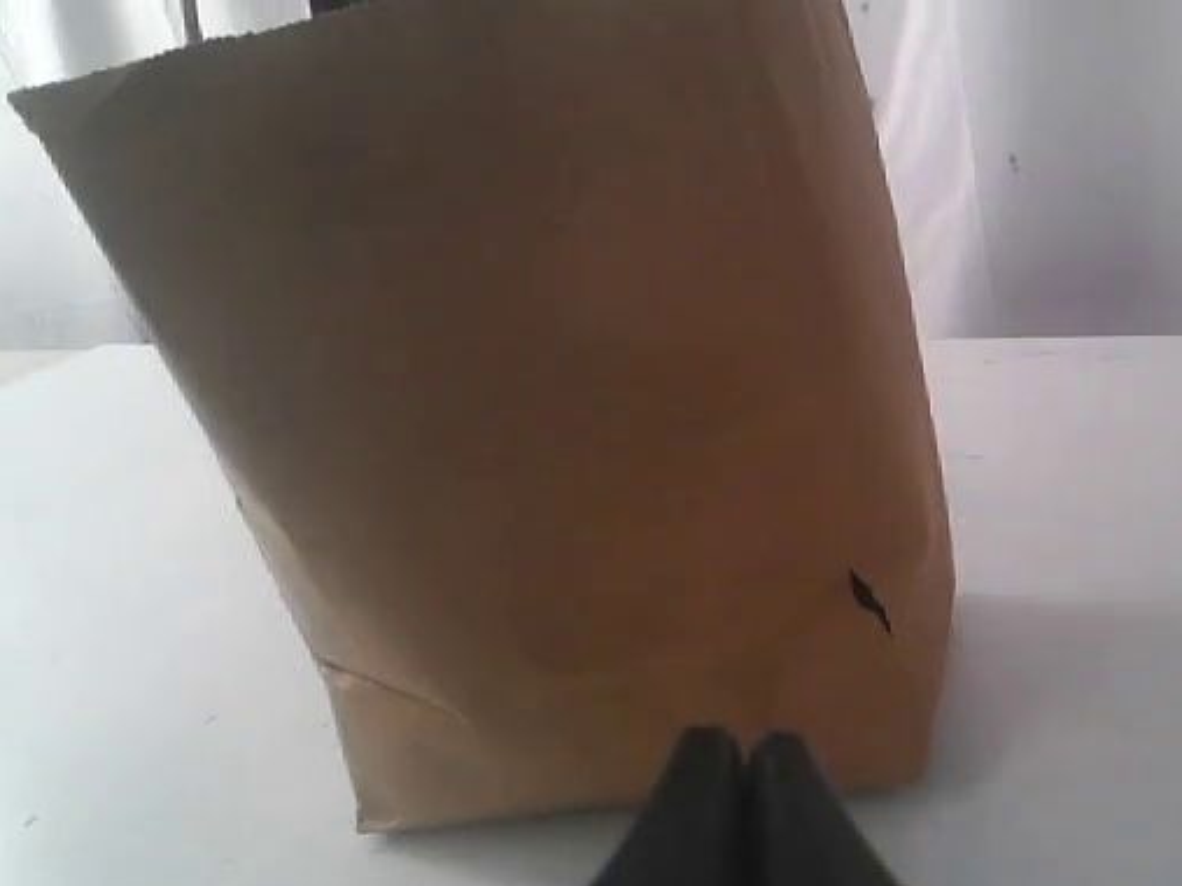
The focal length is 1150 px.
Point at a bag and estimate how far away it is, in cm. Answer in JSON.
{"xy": [521, 292], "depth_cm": 29.9}
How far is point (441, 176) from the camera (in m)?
0.286
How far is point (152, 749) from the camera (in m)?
0.522
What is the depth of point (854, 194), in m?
0.315
